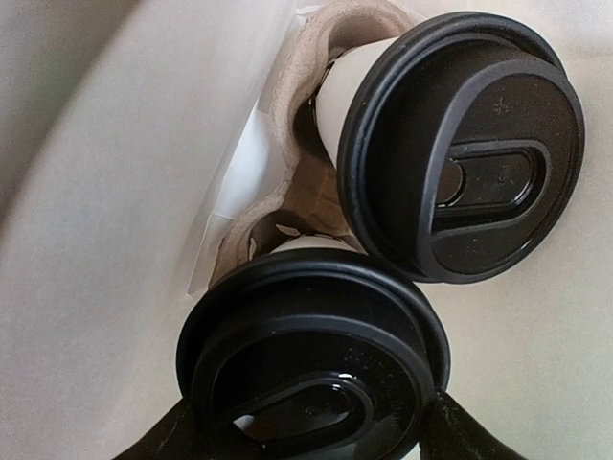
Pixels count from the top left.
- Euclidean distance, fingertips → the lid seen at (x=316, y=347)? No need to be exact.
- 0.04 m from the fingertips.
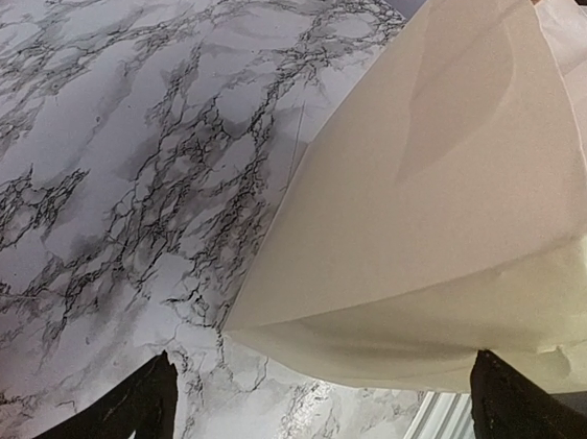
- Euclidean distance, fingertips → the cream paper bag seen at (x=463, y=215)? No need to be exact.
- 0.06 m from the fingertips.
